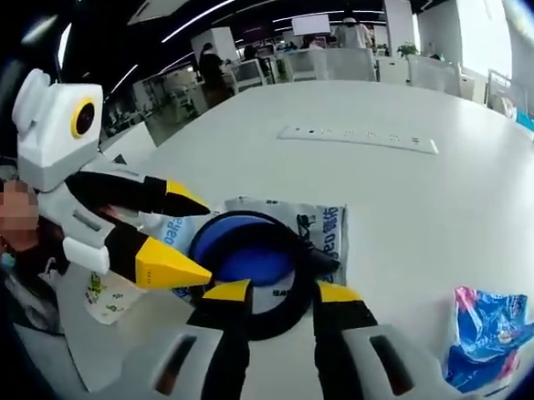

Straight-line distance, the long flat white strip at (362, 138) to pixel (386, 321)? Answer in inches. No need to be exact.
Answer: About 11 inches apart.
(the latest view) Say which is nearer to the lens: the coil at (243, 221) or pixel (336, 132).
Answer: Looks like the coil at (243, 221).
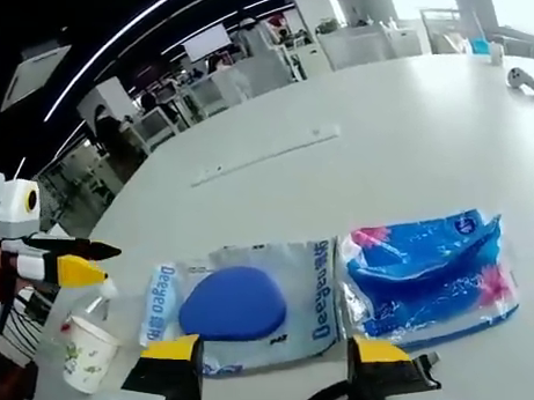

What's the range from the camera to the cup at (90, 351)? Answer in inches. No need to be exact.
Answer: 7 inches from the camera.
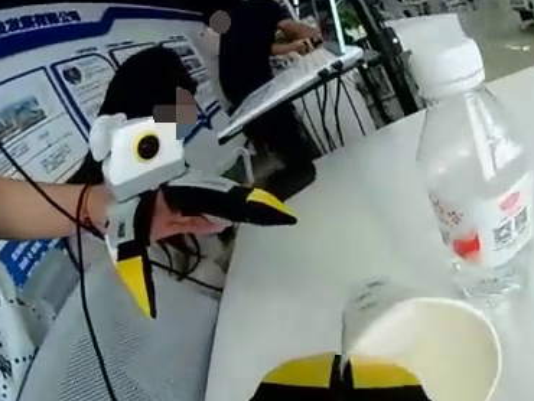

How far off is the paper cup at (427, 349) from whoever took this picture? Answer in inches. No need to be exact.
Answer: Depth: 3 inches.
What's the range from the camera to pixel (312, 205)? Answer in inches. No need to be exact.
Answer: About 17 inches.
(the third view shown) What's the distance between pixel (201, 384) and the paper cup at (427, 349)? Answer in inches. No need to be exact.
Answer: It comes to 12 inches.
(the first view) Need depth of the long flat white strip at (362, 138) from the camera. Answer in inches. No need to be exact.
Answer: The depth is 12 inches.
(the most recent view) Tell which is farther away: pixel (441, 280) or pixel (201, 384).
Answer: My answer is pixel (201, 384).
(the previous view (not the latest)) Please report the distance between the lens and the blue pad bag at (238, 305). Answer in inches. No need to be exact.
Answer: Approximately 8 inches.
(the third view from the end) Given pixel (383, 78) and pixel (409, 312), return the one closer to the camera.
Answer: Pixel (409, 312) is closer.
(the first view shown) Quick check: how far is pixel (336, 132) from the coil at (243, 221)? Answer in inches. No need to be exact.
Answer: The distance is about 10 inches.
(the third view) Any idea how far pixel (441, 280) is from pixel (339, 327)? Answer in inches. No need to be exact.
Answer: I get 4 inches.
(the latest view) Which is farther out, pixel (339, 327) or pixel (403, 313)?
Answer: Pixel (339, 327) lies farther out.
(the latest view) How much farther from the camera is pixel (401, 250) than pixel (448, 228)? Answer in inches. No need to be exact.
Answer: 5 inches behind.
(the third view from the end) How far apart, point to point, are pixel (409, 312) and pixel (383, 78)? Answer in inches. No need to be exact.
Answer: The distance is about 116 inches.
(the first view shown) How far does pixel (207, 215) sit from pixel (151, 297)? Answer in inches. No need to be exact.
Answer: Roughly 5 inches.
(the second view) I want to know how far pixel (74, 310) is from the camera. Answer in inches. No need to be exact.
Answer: Somewhere near 9 inches.
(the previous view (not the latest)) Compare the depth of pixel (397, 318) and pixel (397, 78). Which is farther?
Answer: Pixel (397, 78) is the farther one.
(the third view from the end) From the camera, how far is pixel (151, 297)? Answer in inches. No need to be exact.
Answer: 7 inches or so.
